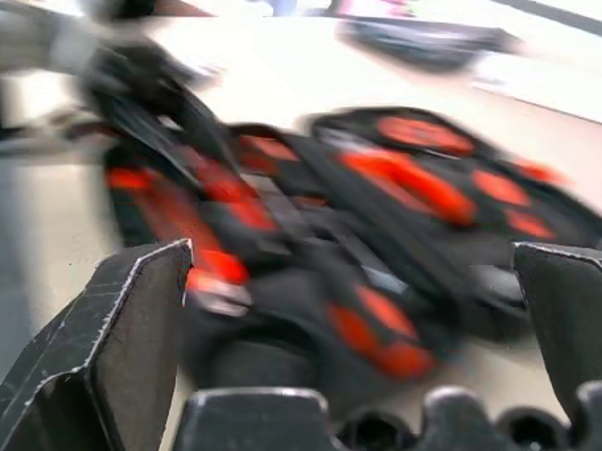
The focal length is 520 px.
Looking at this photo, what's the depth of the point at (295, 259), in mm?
274

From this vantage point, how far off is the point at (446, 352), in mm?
240

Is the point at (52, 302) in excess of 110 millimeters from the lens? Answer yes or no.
yes

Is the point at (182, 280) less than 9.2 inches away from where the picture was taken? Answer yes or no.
yes

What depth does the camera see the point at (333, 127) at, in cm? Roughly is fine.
41

